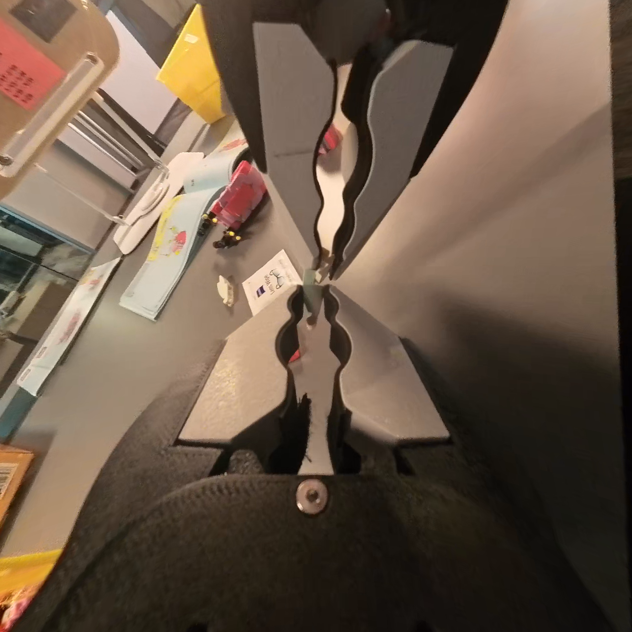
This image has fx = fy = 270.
Prompt: What's the z-distance of point (65, 403) from the camera? [meters] Tell me briefly.
Response: 0.330 m from the camera.

Prompt: what's the real distance point (221, 582) to point (575, 297)
[meters] Tell me briefly.
Response: Somewhere around 0.159 m.

Prompt: closest to cam between point (230, 199) and point (396, 372)? Tell me briefly.
Response: Point (396, 372).

